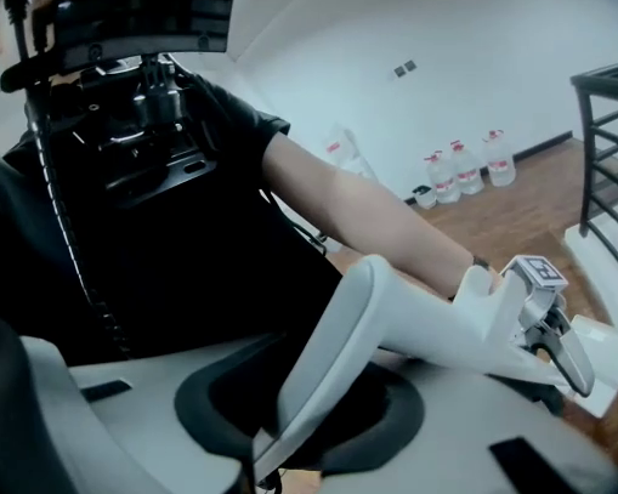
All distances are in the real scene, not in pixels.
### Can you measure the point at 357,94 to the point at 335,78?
Approx. 28 centimeters.

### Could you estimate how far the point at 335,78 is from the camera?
Approx. 143 centimeters.

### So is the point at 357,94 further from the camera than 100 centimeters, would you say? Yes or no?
Yes.

